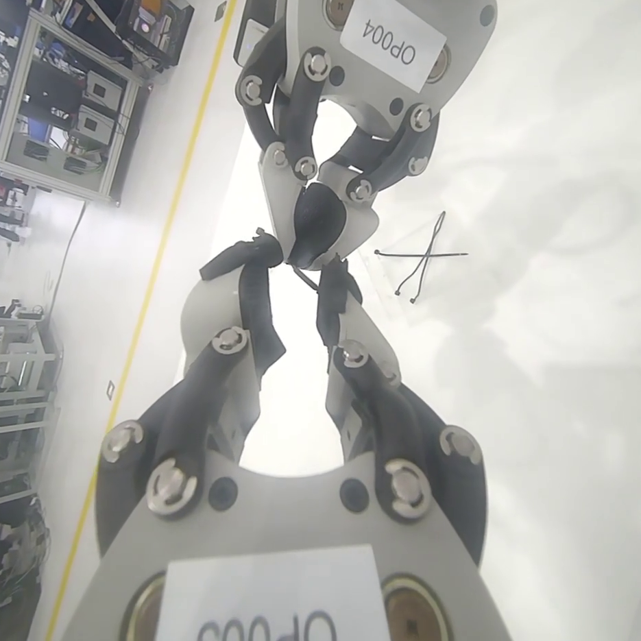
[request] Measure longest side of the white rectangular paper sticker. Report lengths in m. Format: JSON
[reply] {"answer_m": 0.035}
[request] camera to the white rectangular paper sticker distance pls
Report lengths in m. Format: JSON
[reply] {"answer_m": 0.104}
